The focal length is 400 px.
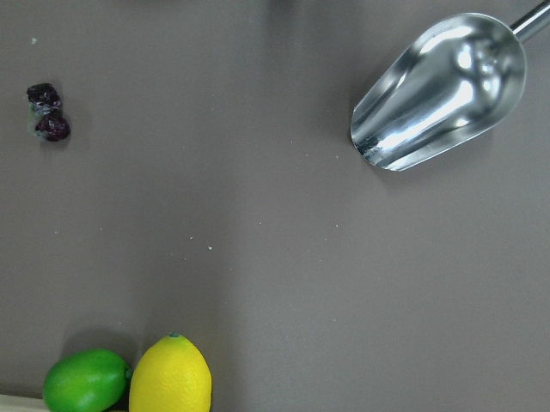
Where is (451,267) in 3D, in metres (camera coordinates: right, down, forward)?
(0.160, 0.057, 0.362)

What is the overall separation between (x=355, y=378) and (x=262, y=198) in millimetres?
184

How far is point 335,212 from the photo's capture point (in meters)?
0.362

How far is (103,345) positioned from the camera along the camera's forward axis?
0.361 metres

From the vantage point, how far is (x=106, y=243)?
1.184ft

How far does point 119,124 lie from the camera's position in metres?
0.360

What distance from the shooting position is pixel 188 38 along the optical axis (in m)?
0.360

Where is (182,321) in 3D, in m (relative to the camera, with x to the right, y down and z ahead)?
(-0.085, 0.106, 0.361)

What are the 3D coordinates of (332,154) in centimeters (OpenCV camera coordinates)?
(5.1, -4.6, 36.1)

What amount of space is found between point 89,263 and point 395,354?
0.952 ft

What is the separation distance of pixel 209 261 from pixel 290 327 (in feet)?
0.312

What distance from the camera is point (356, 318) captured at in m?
0.362

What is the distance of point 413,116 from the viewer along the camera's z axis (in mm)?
340

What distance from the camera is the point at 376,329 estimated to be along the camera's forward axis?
1.188 ft

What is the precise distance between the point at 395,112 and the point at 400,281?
0.151 metres

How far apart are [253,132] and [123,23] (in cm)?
15.4

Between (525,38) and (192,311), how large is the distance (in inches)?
14.40

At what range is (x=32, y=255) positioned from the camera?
361 millimetres
